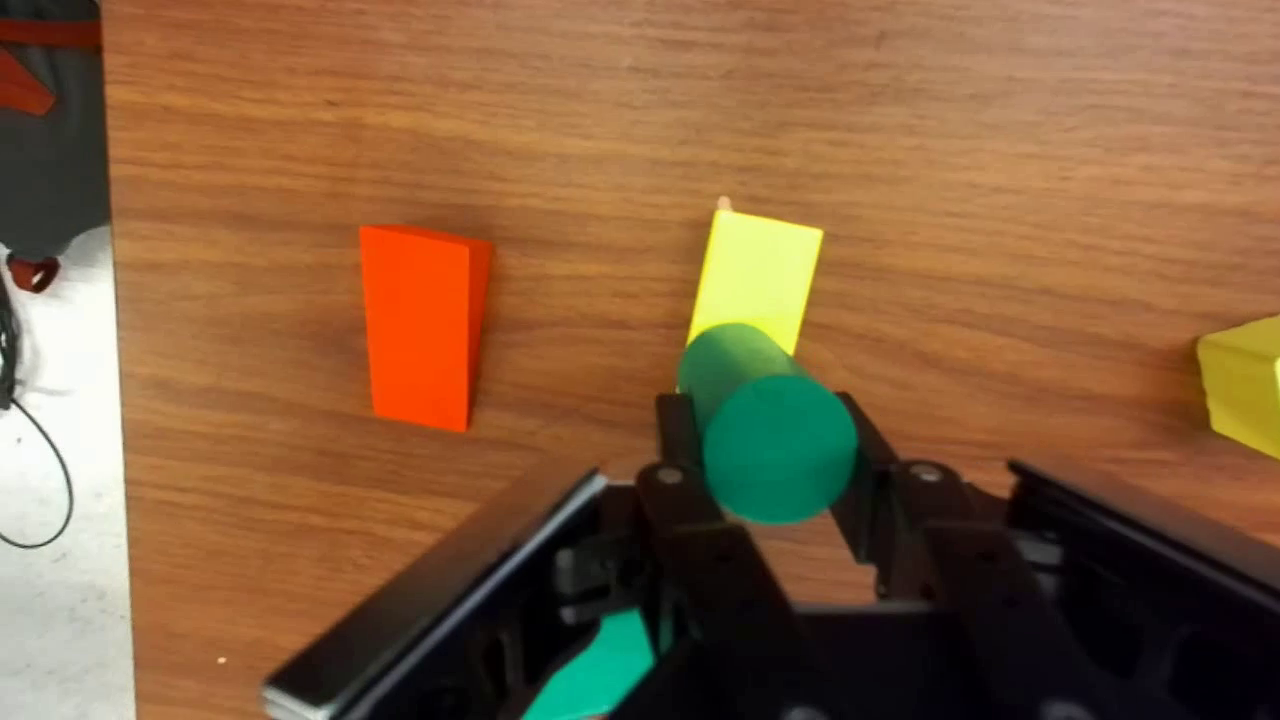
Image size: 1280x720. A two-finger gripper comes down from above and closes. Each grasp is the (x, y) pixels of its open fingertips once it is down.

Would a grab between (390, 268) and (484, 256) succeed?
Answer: No

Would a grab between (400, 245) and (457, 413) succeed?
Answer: No

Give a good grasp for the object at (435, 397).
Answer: [[345, 313], [515, 349]]

